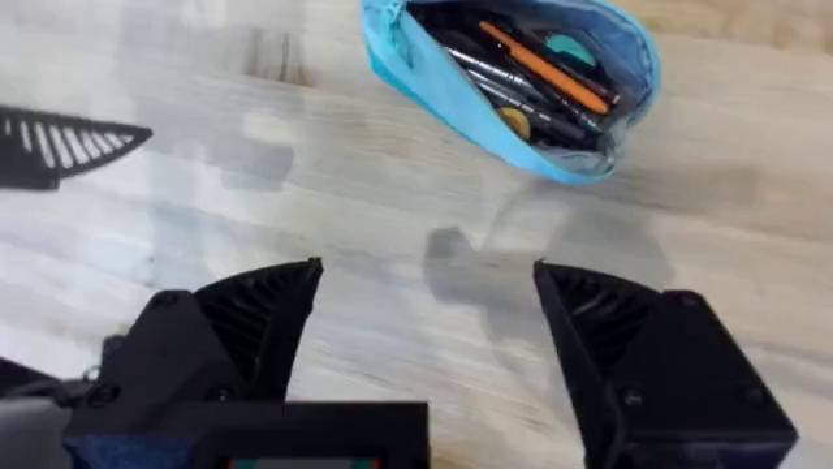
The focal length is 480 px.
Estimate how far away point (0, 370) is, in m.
0.55
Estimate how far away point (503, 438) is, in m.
0.42
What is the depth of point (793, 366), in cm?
36.2
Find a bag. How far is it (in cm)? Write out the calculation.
Position in the image: (514, 78)
Edge pixels: (400, 92), (656, 92)
Apparent span = 656 − 400 = 256 px
Actual span ≈ 19.8 cm
Distance = focal length × actual span ÷ apparent span = 480 × 19.8 ÷ 256 = 37.1 cm
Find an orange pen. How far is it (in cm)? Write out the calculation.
Position in the image: (547, 68)
Edge pixels: (480, 27), (607, 111)
Apparent span = √((607 − 480)² + (111 − 27)²) = 152 px
Actual span ≈ 11.1 cm
Distance = focal length × actual span ÷ apparent span = 480 × 11.1 ÷ 152 = 35.1 cm
